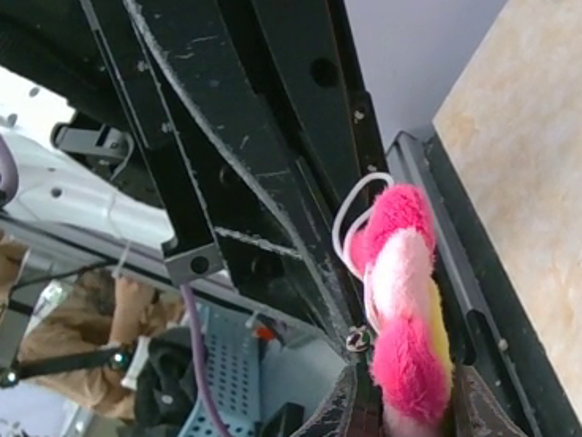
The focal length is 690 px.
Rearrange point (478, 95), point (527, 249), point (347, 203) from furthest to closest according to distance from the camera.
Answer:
point (478, 95) > point (527, 249) > point (347, 203)

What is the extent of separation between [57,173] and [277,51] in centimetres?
33.6

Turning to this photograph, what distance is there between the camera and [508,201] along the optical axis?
0.518 meters

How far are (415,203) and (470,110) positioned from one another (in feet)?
1.858

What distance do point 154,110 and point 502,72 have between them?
491 mm

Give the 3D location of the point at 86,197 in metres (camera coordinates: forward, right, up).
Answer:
(0.506, -0.134, 0.013)

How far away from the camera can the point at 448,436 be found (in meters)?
0.109

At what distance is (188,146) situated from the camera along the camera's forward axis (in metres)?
0.207

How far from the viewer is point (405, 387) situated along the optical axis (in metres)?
0.106

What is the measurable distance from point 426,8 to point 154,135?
61.3 centimetres

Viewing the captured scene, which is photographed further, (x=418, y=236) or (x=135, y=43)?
(x=135, y=43)

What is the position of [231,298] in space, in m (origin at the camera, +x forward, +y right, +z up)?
(0.900, -0.071, -0.103)

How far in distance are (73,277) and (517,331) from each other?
0.607 meters

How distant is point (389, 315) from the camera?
11.1cm

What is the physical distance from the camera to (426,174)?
0.699 m

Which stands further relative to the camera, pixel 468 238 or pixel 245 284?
pixel 468 238

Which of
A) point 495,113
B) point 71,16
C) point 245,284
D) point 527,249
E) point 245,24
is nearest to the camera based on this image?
point 245,24

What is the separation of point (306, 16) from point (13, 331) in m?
0.847

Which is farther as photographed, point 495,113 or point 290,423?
point 290,423

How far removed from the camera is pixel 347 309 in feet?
0.520

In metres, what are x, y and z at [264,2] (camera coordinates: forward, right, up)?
(0.189, -0.005, 0.056)

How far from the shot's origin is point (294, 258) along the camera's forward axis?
0.653ft

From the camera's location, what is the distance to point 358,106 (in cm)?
22.0
